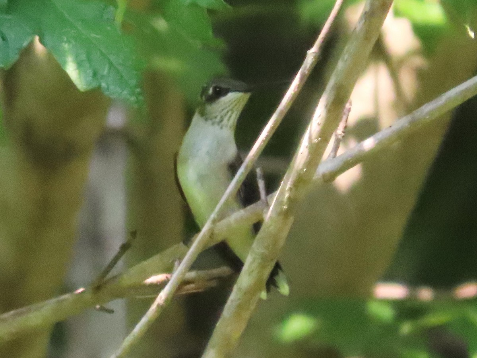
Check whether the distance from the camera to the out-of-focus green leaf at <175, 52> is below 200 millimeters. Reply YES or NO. NO
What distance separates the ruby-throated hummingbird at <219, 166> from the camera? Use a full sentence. The camera is separated from the ruby-throated hummingbird at <219, 166> by 365 millimeters.
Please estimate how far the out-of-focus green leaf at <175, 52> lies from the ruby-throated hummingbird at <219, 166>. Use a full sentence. The distance from the out-of-focus green leaf at <175, 52> to the ruby-throated hummingbird at <219, 166> is 64 millimeters.
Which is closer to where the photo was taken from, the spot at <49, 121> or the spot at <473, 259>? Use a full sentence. Between the spot at <49, 121> and the spot at <473, 259>, the one more in the foreground is the spot at <49, 121>.
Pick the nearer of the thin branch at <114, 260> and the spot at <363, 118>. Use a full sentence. Of the thin branch at <114, 260> and the spot at <363, 118>, nearest the camera position is the thin branch at <114, 260>.
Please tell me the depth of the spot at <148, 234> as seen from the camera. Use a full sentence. The z-distance from the camera to the spot at <148, 234> is 386 millimeters.
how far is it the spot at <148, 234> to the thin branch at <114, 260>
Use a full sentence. In the real scene, the spot at <148, 234> and the thin branch at <114, 260> are separated by 101 millimeters, point to point.
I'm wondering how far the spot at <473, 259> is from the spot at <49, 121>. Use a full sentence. As the crow flies, the spot at <49, 121> to the spot at <473, 259> is 230 millimeters.
